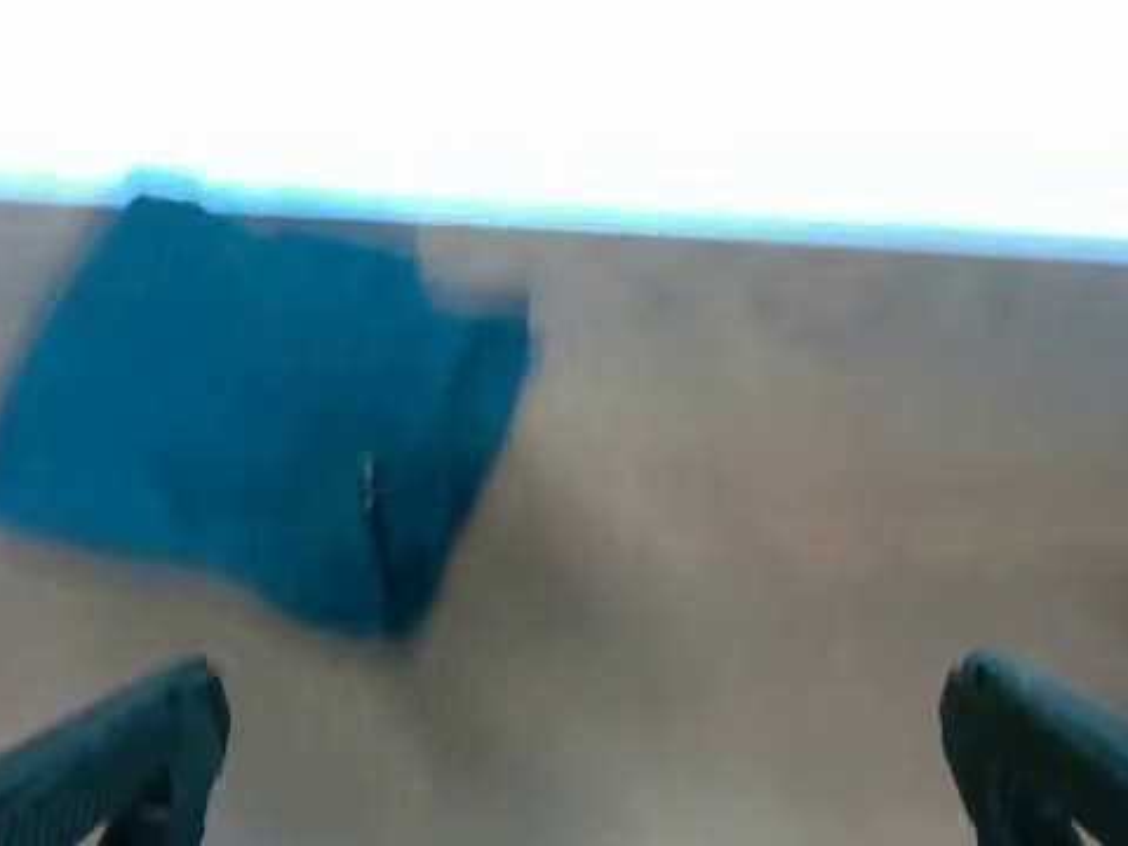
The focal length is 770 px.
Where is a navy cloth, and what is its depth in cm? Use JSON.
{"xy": [250, 426], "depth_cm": 45.0}
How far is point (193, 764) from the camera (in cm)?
8.8
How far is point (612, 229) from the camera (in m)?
0.687
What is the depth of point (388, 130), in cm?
59.6
